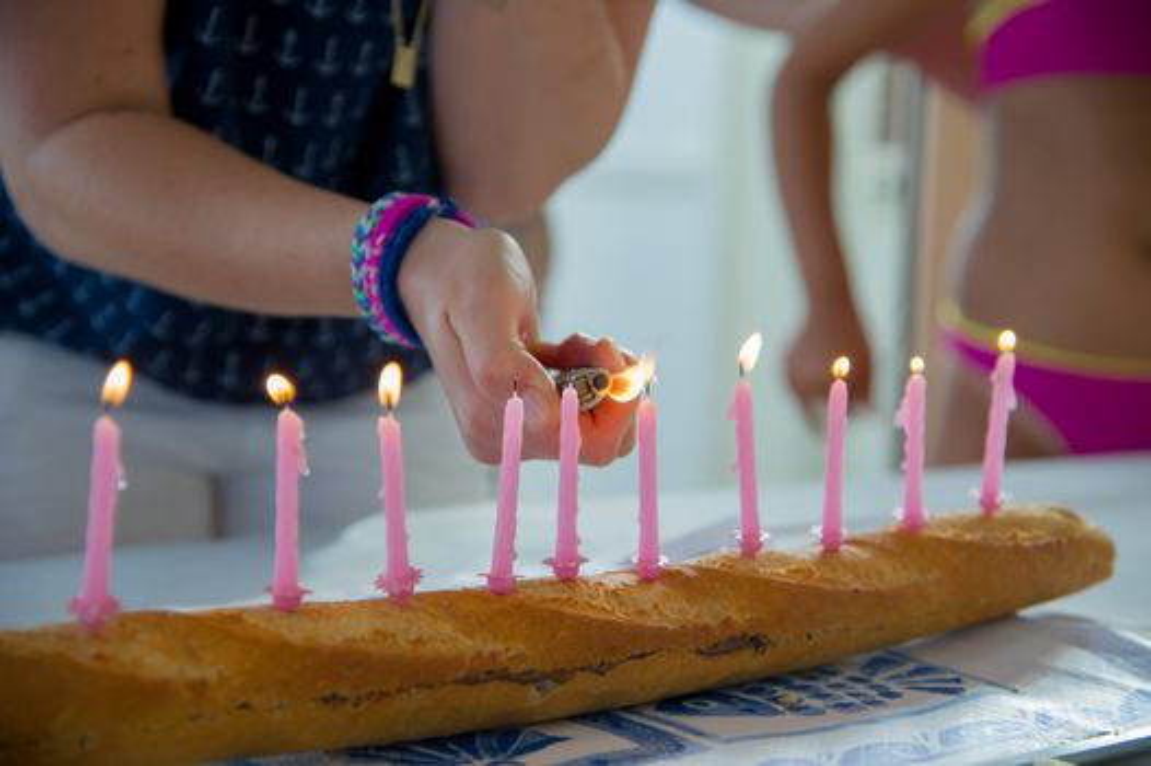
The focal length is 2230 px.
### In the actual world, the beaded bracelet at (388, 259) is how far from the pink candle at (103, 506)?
It comes to 0.173 m.

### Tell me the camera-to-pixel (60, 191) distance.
It's roughly 0.928 m from the lens.

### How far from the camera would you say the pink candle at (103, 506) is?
Close to 0.741 m.

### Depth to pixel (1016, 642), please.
0.971 m from the camera.

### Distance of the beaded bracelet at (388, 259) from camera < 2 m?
yep

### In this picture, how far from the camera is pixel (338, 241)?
Its depth is about 0.885 m.

